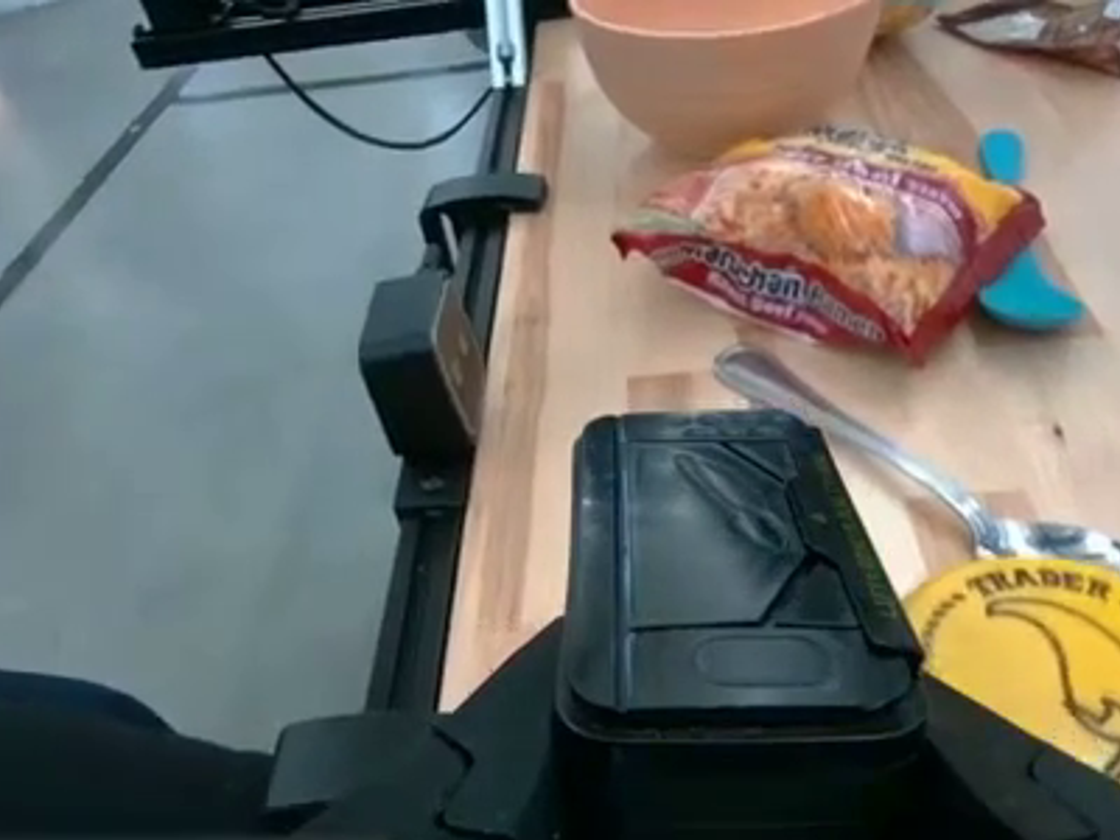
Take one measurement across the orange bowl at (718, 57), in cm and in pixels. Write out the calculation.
Physical span: about 12.0 cm
Edges: (597, 82), (855, 82)
Apparent span = 855 - 597 = 258 px
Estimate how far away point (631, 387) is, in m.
0.34
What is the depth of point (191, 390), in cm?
181.8
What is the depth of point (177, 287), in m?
2.12
